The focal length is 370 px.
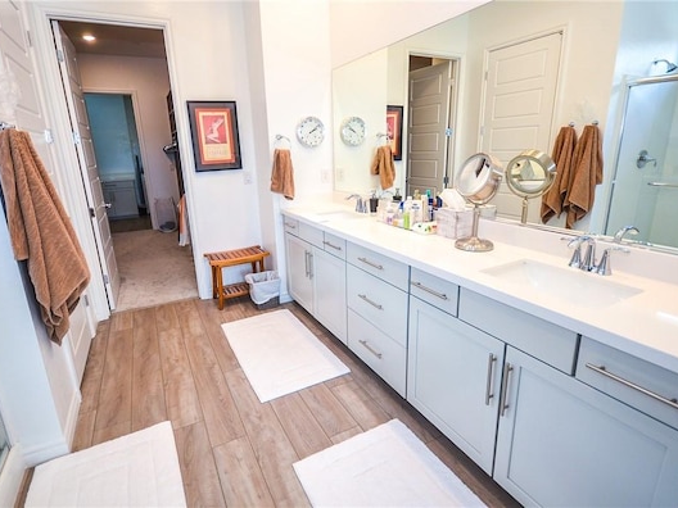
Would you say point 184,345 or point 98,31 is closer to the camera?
point 184,345

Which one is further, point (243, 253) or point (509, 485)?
point (243, 253)

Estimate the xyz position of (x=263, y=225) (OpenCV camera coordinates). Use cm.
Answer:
(-72, -28, 348)

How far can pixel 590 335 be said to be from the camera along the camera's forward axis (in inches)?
41.7

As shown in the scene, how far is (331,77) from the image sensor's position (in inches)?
124

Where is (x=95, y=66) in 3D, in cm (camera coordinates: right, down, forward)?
(-351, -271, 514)

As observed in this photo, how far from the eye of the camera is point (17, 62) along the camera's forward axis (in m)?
1.91

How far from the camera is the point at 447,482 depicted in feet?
5.11

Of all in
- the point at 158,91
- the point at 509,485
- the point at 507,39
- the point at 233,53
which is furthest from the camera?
the point at 158,91

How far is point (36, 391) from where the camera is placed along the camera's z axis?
158cm

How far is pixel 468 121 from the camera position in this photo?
2065 millimetres

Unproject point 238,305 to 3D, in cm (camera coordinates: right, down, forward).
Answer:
(-92, 47, 331)

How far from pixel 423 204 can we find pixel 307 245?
0.96m

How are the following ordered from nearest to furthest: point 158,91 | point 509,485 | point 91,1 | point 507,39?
point 509,485
point 507,39
point 91,1
point 158,91

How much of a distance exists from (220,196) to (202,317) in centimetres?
109

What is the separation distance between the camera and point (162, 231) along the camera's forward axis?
6153mm

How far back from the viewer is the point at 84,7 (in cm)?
254

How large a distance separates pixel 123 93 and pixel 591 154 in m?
6.15

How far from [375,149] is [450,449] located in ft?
6.79

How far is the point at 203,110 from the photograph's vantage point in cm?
305

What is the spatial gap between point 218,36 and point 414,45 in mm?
1691

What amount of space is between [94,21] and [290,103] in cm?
153

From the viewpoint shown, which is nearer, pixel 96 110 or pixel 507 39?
pixel 507 39
